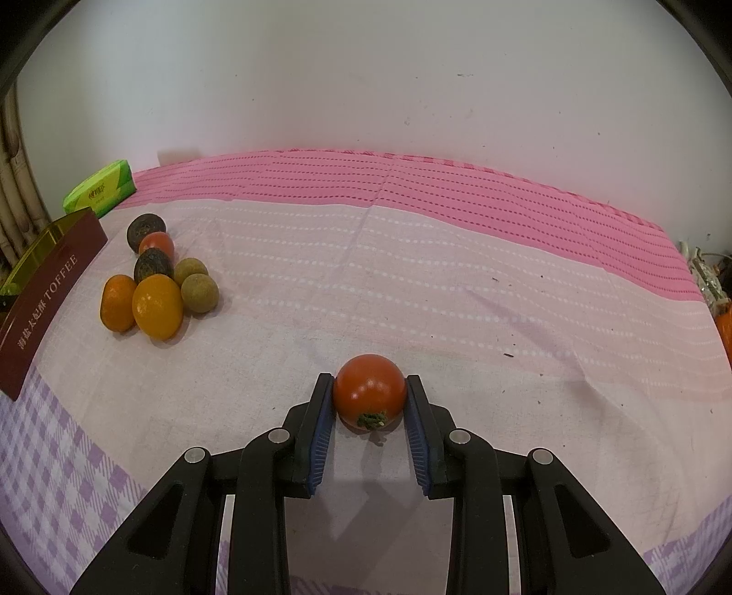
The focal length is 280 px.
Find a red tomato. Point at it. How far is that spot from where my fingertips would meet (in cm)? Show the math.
Where the fingertips would meet: at (369, 387), depth ~ 12.9 cm
Red tomato: at (368, 396), depth ~ 10.1 cm
Forward = object depth - fingertip depth = 10.1 - 12.9 = -2.8 cm
Right of the fingertips ~ 0.0 cm
Down from the fingertips ~ -0.5 cm
Distance = sqrt(forward**2 + right**2 + down**2) = sqrt((-2.8)**2 + 0.0**2 + (-0.5)**2) = 2.8 cm
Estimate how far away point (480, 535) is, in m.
0.041
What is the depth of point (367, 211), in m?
0.228
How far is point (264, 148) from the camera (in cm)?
34.9
